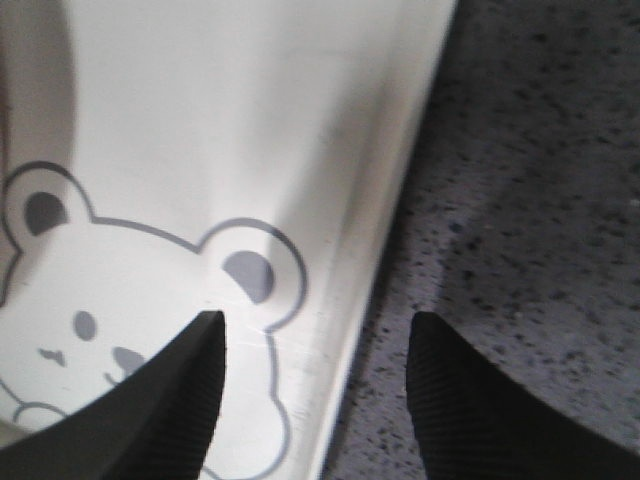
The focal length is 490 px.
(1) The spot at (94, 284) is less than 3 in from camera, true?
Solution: No.
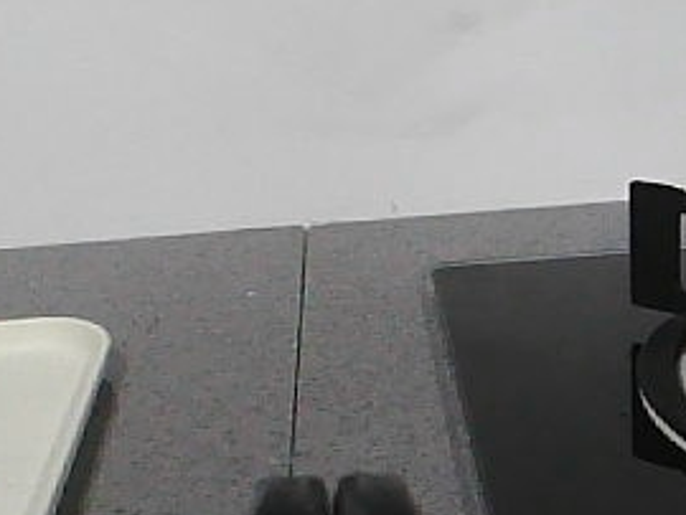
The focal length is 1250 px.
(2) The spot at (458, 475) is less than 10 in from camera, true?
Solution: No.
